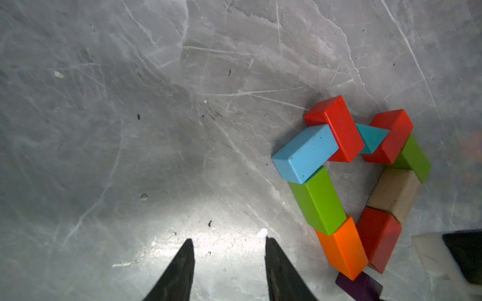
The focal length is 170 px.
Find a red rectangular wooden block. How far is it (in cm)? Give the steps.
Location: (379, 228)
Endpoints: (366, 255), (386, 212)
Span in the image = √((386 - 366)² + (255 - 212)²) = 47 px
Actual span ≈ 5.3 cm
Depth = focal length · actual span / span in the image = 170 · 5.3 / 47 = 19.2 cm
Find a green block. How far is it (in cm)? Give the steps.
Location: (315, 193)
Endpoints: (308, 178), (334, 232)
Span in the image = √((334 - 308)² + (232 - 178)²) = 60 px
Actual span ≈ 6.2 cm
Depth = focal length · actual span / span in the image = 170 · 6.2 / 60 = 17.6 cm
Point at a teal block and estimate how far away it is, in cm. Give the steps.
Location: (372, 134)
Endpoints: (368, 153), (373, 126)
Span in the image = √((373 - 368)² + (153 - 126)²) = 27 px
Actual span ≈ 2.9 cm
Depth = focal length · actual span / span in the image = 170 · 2.9 / 27 = 18.3 cm
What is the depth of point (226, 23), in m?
0.16
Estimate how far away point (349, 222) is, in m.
0.18
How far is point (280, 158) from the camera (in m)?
0.17
